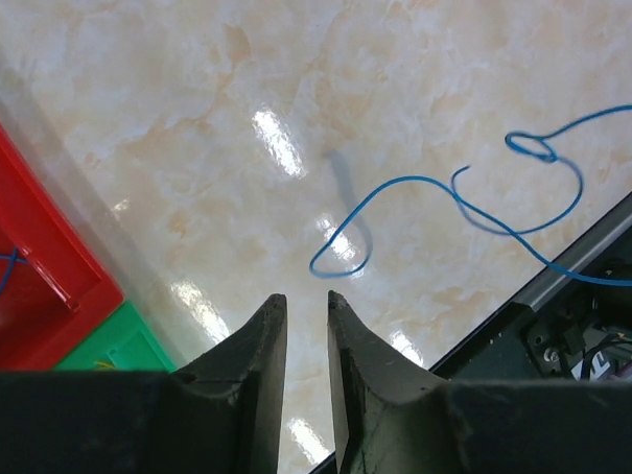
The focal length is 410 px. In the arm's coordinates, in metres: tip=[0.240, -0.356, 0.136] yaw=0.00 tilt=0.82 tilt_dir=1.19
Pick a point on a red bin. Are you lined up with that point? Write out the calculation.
Red bin: at (26, 283)
Where the gripper would land if lowered straight down: (238, 259)
Offset right in the picture ≈ -0.118 m
Offset up in the picture ≈ -0.006 m
Picture right, in the arm's axes = (cos(yaw), sin(yaw)) = (cos(0.00), sin(0.00)) = (1.000, 0.000)
Picture up, in the arm's axes = (-sin(yaw), cos(yaw)) = (0.000, 1.000)
Move = offset right × picture right + offset up × picture up = -0.118 × (1.000, 0.000) + (-0.006) × (0.000, 1.000) = (-0.118, -0.006) m
Goal = tip + move = (0.240, -0.356) + (-0.118, -0.006) = (0.122, -0.362) m
Distance to move = √((-0.118)² + (-0.006)²) = 0.118 m
Lined up (within 0.02 m)? 0.118 ≥ 0.02, so no
